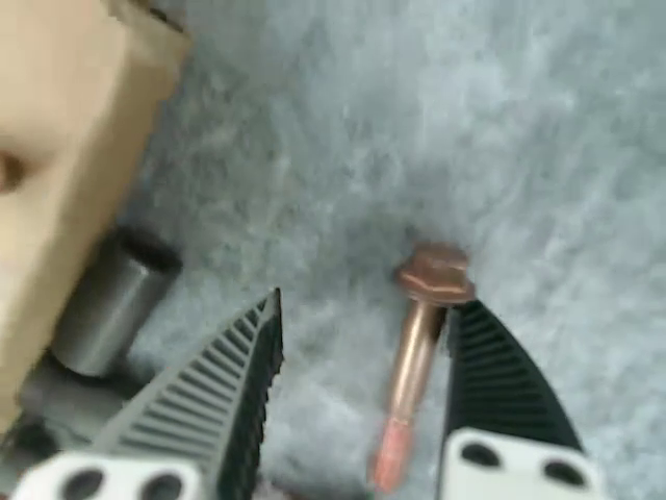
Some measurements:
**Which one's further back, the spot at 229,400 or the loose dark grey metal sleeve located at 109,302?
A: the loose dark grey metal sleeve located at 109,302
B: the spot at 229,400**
A: the loose dark grey metal sleeve located at 109,302

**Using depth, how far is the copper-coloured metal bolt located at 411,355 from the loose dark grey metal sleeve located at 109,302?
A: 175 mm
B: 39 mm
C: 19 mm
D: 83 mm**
D: 83 mm

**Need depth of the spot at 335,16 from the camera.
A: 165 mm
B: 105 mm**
B: 105 mm

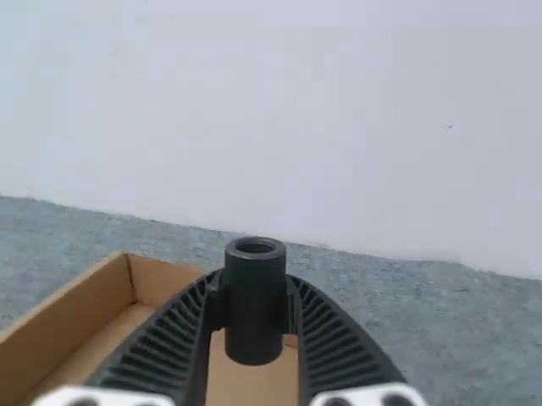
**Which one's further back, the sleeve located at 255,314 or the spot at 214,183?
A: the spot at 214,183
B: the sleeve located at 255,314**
A: the spot at 214,183

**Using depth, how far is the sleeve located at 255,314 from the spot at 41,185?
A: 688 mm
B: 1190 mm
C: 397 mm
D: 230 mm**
C: 397 mm

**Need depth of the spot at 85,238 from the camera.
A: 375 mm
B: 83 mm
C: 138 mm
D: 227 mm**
A: 375 mm

